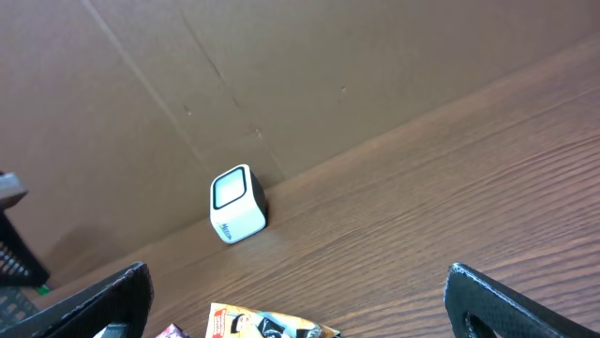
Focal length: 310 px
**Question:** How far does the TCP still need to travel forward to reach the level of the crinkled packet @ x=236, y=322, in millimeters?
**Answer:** Looks like 125 millimeters.

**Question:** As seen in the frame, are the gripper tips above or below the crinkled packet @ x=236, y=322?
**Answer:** The gripper tips appear above the crinkled packet @ x=236, y=322 in the frame.

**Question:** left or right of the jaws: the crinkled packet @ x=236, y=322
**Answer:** Left!

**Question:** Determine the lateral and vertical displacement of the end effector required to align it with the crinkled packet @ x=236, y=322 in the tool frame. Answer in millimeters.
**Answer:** You'd move 57 millimeters left and 178 millimeters down.

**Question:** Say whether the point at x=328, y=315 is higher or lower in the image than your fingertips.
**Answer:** In the image, the point at x=328, y=315 appears lower than the fingertips.

